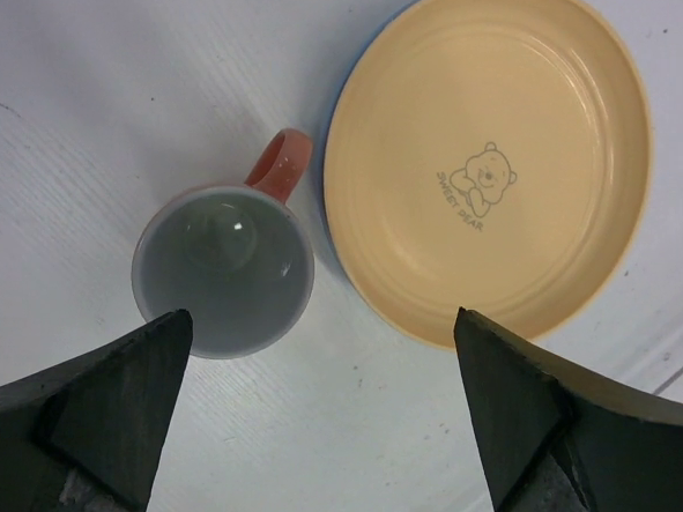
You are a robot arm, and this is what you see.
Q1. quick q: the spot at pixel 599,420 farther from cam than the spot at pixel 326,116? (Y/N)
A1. N

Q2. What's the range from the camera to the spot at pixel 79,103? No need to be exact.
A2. Approximately 22 cm

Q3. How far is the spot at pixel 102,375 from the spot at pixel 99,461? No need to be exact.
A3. Approximately 2 cm

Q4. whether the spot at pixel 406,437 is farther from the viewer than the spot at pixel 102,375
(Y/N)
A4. Y

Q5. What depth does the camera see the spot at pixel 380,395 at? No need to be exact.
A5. Approximately 31 cm

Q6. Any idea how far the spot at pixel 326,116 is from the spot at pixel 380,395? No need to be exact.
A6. Approximately 19 cm

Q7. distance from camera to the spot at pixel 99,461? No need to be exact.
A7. Approximately 9 cm

